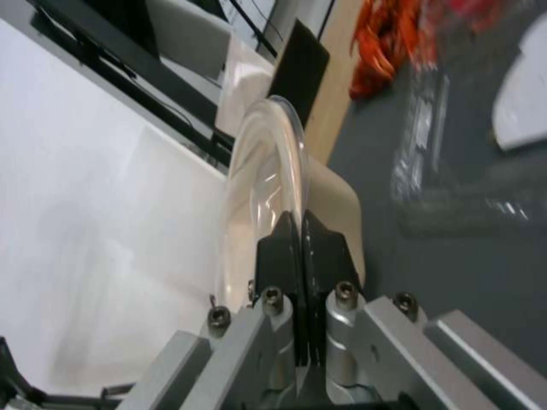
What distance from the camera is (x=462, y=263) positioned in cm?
12.4

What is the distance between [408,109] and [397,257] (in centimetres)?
8.1

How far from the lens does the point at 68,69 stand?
0.43m

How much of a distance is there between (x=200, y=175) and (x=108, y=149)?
154 mm

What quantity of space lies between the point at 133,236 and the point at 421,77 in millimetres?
470

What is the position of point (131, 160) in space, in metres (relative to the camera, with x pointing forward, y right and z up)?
(0.472, -0.240, 0.060)

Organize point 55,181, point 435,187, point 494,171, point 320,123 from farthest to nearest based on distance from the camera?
1. point 55,181
2. point 320,123
3. point 435,187
4. point 494,171

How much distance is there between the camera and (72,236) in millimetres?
459

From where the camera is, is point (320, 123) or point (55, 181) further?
point (55, 181)

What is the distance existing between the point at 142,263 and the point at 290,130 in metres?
0.43

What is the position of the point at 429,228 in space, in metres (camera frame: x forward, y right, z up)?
(0.145, 0.083, -0.008)

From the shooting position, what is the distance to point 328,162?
0.28 meters

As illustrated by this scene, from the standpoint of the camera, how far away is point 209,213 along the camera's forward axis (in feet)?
1.67

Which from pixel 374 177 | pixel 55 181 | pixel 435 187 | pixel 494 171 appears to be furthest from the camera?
pixel 55 181

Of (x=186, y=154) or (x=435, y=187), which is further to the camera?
(x=186, y=154)

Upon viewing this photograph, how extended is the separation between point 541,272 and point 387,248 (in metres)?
0.07

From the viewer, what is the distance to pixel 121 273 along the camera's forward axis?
0.49m

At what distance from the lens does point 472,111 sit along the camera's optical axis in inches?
5.61

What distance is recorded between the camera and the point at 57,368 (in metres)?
0.47

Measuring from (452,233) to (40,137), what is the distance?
551mm

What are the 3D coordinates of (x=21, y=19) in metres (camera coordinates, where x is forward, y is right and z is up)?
(0.427, -0.388, 0.219)

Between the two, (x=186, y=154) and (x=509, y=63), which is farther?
(x=186, y=154)

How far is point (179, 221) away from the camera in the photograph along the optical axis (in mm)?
500
